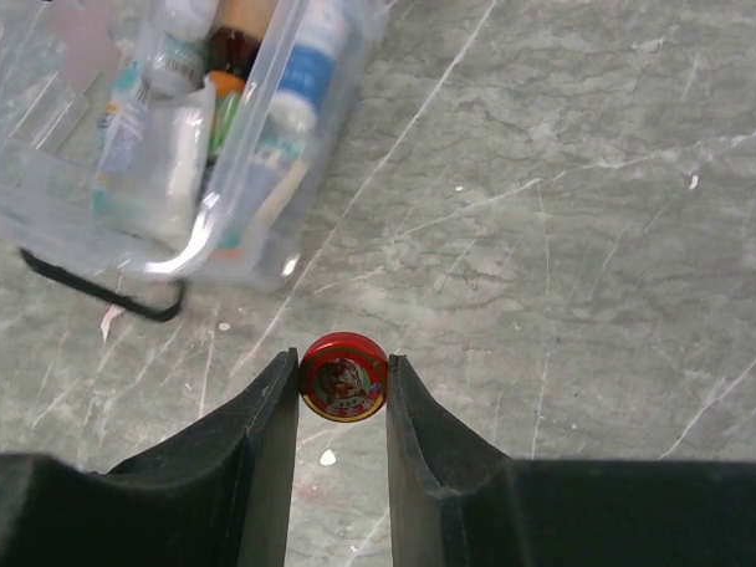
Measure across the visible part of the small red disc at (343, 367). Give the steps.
Physical size: about 2.6 cm
Endpoints: (343, 332), (343, 422)
Size in the image = 422 - 332 = 90 px
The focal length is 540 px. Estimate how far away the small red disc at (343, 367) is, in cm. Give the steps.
Distance = focal length * physical size / size in the image = 540 * 2.6 / 90 = 15.6 cm
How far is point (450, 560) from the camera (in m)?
0.051
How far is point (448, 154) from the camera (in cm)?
32.9
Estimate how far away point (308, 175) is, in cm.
34.3
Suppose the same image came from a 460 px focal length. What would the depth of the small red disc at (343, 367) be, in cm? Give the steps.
Distance = focal length * physical size / size in the image = 460 * 2.6 / 90 = 13.3 cm
